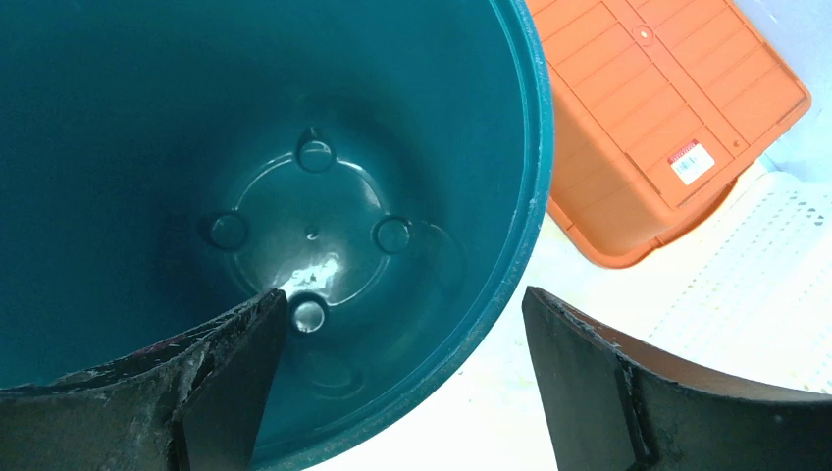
From the camera's view, does the orange bin at pixel (680, 93) sit left or right of the gripper?
right
Which lateral direction should the end effector move to get clear of the smooth teal container at pixel (289, 144)?
right
